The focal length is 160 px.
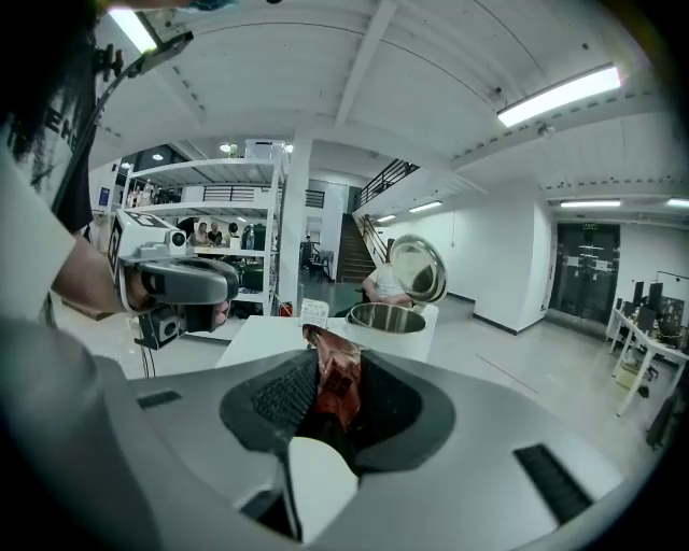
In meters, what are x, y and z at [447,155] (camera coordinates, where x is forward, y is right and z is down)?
(2.093, 1.749, -1.963)

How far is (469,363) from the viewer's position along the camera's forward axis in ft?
5.137

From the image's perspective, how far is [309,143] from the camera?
5.657ft

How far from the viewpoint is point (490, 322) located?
253.3 cm

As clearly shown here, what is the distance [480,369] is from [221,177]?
3842 millimetres

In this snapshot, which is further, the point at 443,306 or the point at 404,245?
the point at 443,306

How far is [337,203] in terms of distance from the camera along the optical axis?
3.954m

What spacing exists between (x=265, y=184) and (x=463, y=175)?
326.6cm

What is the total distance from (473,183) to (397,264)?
356.8cm

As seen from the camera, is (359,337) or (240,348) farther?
(240,348)

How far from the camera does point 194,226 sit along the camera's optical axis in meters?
2.807

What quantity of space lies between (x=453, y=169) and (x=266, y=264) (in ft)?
10.441

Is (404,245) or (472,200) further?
(472,200)

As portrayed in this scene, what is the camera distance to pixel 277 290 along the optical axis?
1.850 meters

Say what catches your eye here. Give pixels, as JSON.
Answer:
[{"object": "tea bag", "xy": [337, 373]}]

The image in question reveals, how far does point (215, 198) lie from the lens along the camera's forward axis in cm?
603.2

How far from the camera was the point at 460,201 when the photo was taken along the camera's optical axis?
3.290 meters

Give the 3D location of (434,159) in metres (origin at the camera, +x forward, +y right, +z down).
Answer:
(2.145, 1.503, -1.854)
